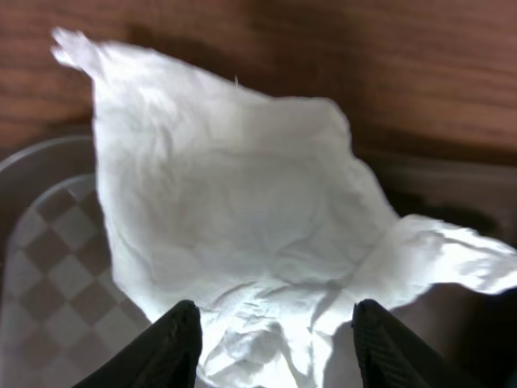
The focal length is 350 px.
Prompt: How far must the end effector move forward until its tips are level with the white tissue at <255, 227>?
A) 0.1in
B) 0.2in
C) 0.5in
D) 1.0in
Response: D

